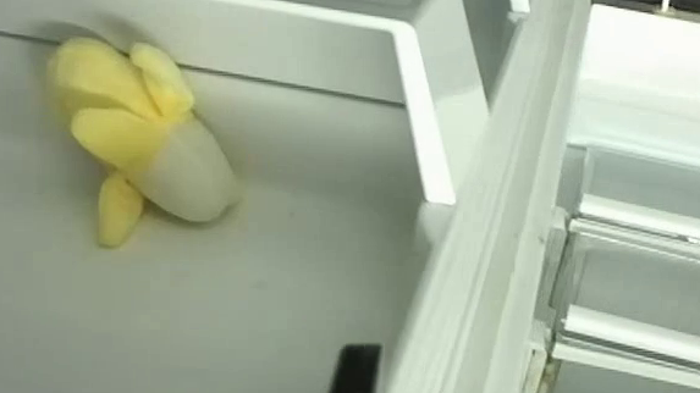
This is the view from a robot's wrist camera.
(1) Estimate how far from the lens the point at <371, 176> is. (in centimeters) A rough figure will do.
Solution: That's 56 cm.
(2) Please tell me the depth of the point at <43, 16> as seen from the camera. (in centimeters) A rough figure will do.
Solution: It's 56 cm away.
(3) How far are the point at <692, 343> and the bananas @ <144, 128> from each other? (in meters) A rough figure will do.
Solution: 0.57 m
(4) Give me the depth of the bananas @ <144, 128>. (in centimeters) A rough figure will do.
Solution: Depth: 52 cm.
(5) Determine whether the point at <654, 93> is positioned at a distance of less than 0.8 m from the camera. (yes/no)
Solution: no
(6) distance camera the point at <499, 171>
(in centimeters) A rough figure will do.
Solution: I'd estimate 51 cm.
